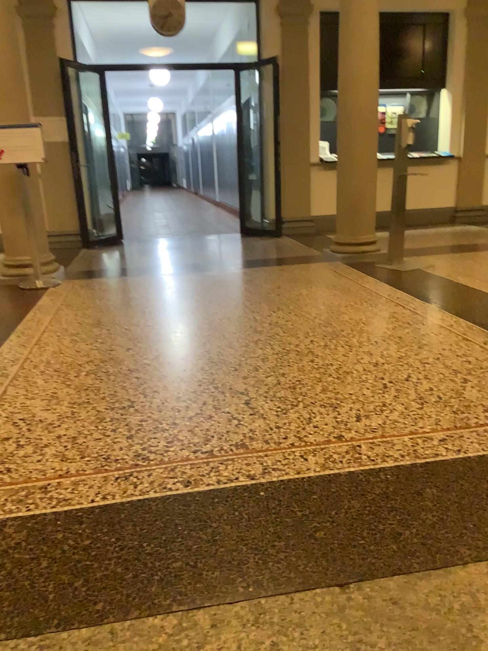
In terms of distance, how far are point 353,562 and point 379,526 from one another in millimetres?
161

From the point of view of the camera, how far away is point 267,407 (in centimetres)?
222

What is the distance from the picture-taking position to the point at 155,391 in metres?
2.42

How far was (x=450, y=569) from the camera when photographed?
4.22 feet

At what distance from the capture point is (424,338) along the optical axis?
3014mm

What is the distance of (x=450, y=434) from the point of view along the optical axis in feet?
6.35

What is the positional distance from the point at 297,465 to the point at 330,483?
0.48 ft

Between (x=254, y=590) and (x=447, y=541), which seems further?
(x=447, y=541)

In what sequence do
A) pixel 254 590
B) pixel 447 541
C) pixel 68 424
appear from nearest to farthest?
pixel 254 590
pixel 447 541
pixel 68 424

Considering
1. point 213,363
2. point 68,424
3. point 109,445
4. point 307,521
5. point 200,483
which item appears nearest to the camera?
point 307,521

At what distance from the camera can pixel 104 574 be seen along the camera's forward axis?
52.1 inches

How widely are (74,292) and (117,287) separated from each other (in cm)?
36

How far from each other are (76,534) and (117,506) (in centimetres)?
15

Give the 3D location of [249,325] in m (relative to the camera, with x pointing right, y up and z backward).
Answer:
(0.04, -0.04, -3.38)

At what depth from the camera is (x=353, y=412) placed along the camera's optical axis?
7.01 feet

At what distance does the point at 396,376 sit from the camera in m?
2.48

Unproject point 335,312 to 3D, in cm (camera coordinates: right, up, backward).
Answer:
(61, 4, -358)

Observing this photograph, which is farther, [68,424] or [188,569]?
[68,424]

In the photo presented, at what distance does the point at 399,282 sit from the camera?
450cm

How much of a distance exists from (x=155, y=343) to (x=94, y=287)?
1760 mm

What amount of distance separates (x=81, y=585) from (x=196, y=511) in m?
0.37

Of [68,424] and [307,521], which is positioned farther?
[68,424]

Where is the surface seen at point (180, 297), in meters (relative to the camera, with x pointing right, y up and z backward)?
(-0.48, 0.16, -4.16)
